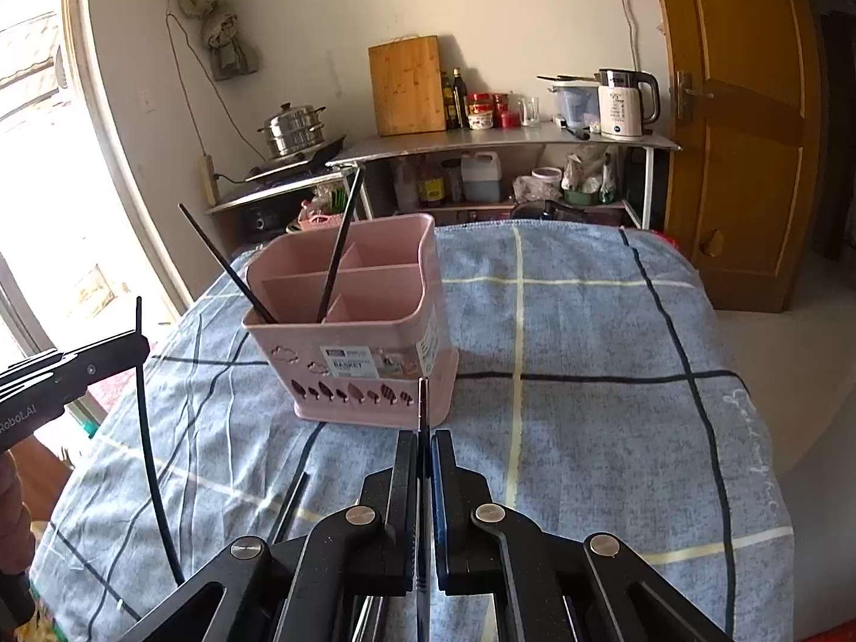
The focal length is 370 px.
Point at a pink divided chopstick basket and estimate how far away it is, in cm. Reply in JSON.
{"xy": [354, 368], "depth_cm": 26.7}
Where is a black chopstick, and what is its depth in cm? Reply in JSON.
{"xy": [264, 314], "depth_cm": 28.1}
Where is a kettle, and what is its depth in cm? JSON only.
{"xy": [619, 93], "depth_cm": 78.2}
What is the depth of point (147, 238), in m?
1.16
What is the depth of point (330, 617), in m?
0.05
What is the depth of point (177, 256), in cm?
126.0
